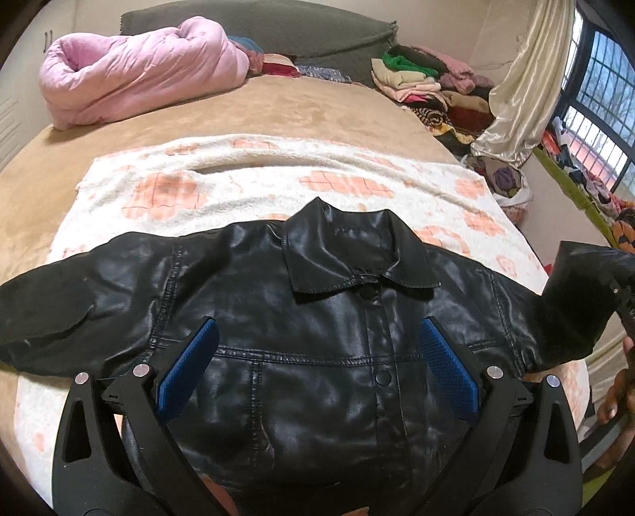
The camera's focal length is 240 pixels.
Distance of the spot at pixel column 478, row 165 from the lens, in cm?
Around 126.4cm.
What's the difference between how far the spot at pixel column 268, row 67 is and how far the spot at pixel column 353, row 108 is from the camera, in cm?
Around 23.6cm.
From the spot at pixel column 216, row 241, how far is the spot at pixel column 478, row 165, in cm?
Around 163.9cm.
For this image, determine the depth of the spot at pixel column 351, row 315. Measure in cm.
Around 24.9cm.
